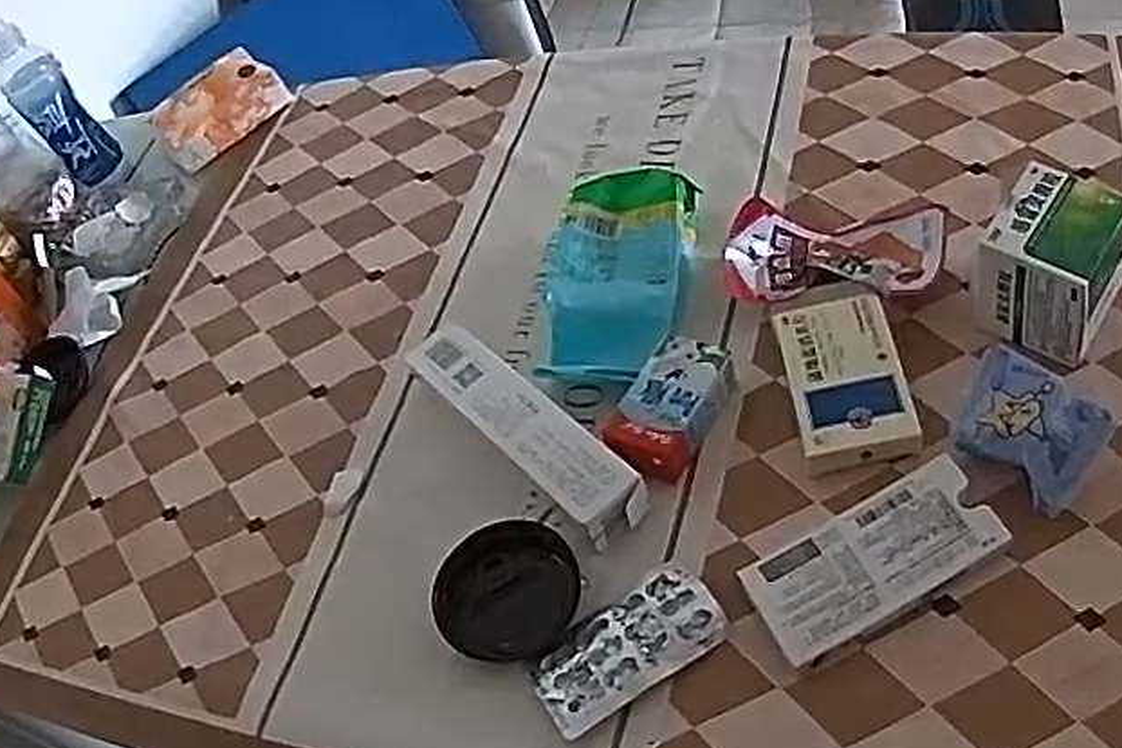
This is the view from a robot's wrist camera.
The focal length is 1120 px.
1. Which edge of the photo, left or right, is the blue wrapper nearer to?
right
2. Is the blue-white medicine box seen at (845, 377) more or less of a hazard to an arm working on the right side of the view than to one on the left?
more
